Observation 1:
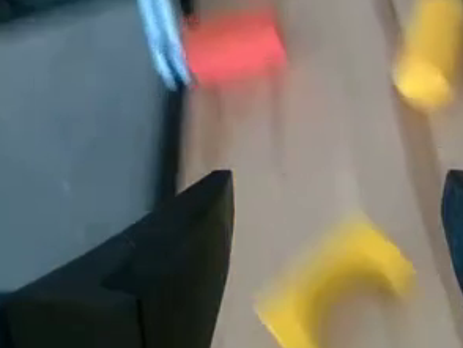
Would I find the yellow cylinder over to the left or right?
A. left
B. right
B
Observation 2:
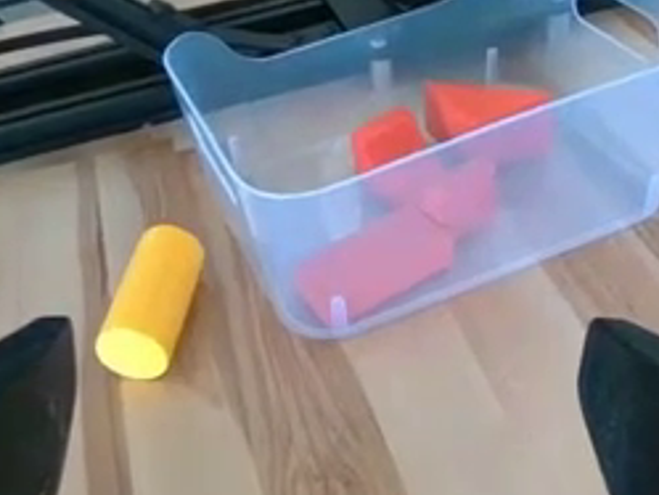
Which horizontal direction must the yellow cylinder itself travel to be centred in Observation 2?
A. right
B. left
A
